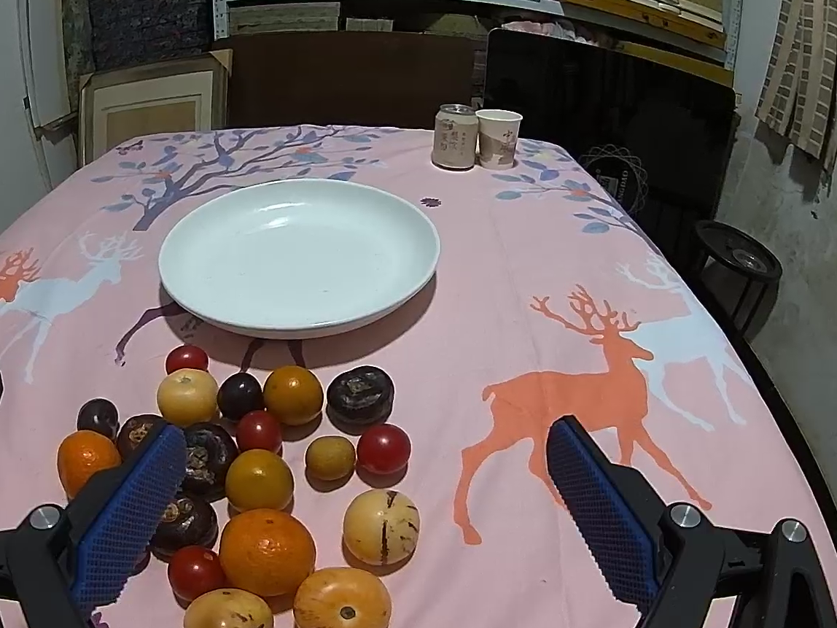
Question: Rebuilding this photo as paper cutout layers, should the orange-yellow round fruit at column 294, row 396 be placed in front of the orange fruit at column 266, row 547?
Answer: No

Question: Which fits the blank to make this true, closer to or farther from: 'the orange-yellow round fruit at column 294, row 396 is ___ the camera than the orange fruit at column 266, row 547'?
Answer: Farther from

Question: With y measured upward from the image's bottom edge, is the y of the orange-yellow round fruit at column 294, row 396 less than the y of the orange fruit at column 266, row 547?
Answer: No

Question: With a dark bar growing down from the image's top, would the orange fruit at column 266, row 547 stay uncovered longer than the orange-yellow round fruit at column 294, row 396?
Answer: Yes

